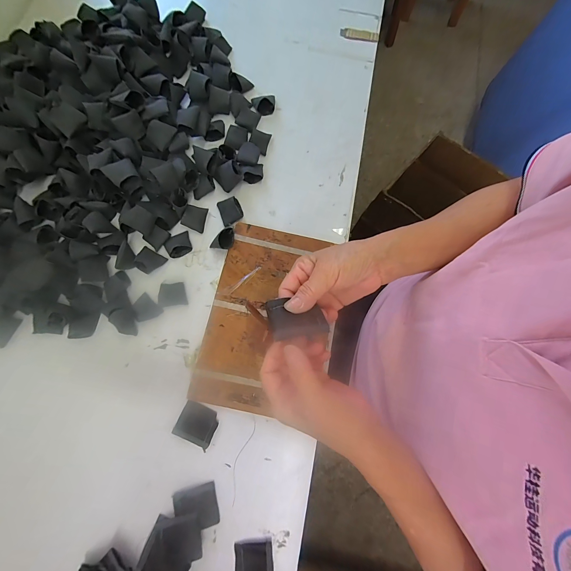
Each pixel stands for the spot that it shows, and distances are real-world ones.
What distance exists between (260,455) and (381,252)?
318 millimetres

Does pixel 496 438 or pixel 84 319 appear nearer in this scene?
pixel 496 438

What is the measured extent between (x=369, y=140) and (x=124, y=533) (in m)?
1.61

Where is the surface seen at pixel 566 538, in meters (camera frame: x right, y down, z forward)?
(0.151, 0.137, 0.150)

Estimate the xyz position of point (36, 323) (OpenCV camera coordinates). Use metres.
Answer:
(-0.357, 0.054, 0.397)

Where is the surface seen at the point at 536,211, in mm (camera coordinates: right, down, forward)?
(190, -56, 210)

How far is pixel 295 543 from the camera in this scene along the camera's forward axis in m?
0.36

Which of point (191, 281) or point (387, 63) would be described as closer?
point (191, 281)

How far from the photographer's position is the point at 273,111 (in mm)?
509

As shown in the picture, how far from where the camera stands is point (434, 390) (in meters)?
0.26

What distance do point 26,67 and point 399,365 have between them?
0.73 meters

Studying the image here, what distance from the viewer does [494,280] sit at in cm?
23.3

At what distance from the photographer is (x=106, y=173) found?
0.40 m

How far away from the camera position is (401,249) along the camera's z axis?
0.29 metres

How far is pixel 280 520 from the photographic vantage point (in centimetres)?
37.1

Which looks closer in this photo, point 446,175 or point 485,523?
point 485,523

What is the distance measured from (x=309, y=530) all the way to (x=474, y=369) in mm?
1178

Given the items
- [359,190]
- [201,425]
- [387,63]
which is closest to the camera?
[201,425]

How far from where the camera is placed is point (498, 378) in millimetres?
200

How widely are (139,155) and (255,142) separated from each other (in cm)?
18.8

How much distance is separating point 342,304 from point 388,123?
4.869 feet

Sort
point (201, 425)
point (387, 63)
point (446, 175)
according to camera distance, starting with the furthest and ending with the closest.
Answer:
point (387, 63) > point (446, 175) > point (201, 425)

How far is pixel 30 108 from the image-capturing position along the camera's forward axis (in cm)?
41.0
